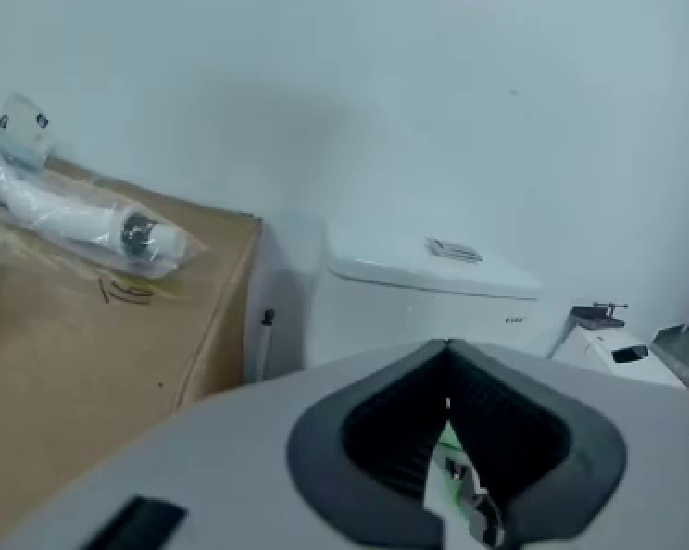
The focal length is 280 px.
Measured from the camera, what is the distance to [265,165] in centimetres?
45.9

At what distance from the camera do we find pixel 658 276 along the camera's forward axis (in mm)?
837

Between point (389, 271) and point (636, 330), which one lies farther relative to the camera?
point (636, 330)

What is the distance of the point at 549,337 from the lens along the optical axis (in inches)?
31.86

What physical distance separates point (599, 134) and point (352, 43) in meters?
0.67

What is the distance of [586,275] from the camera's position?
0.70 meters

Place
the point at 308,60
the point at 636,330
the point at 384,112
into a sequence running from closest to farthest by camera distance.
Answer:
the point at 308,60, the point at 384,112, the point at 636,330

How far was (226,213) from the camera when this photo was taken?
481 millimetres

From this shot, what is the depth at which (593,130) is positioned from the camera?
455 mm

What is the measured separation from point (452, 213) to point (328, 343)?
0.35 m

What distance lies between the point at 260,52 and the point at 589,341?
1120mm

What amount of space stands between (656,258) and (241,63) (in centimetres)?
163.9

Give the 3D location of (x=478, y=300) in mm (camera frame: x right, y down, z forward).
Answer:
(191, 44, 379)

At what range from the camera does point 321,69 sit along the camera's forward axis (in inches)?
15.23

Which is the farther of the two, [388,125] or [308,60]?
[388,125]

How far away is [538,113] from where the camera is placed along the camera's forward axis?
43.4 centimetres

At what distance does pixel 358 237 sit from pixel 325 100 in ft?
0.79

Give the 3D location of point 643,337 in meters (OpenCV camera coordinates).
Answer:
(1.740, 0.521, 1.097)

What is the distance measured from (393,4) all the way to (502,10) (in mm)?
234

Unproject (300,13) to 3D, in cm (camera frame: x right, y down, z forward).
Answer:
(-10.2, -39.9, 33.9)

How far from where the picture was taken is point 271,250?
535 millimetres

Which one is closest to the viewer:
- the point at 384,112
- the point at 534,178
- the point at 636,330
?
the point at 384,112

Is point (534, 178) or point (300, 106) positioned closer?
point (300, 106)
